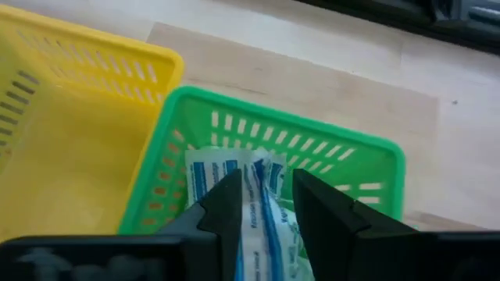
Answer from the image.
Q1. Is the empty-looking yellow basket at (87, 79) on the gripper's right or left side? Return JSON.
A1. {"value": "left"}

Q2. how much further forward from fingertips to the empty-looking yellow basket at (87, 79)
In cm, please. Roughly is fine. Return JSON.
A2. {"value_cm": 7}

